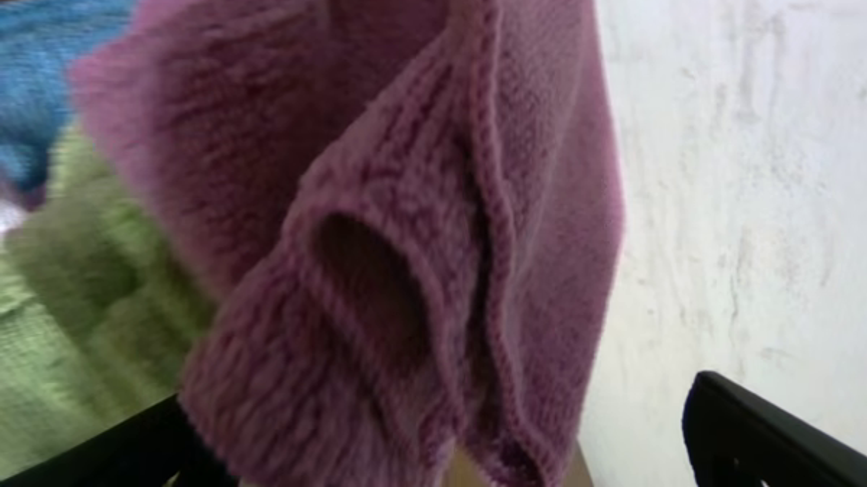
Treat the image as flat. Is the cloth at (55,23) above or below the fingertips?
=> In the image, the cloth at (55,23) is above the fingertips.
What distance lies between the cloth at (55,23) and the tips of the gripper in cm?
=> 16.8 centimeters, roughly.
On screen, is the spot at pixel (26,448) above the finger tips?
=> No.
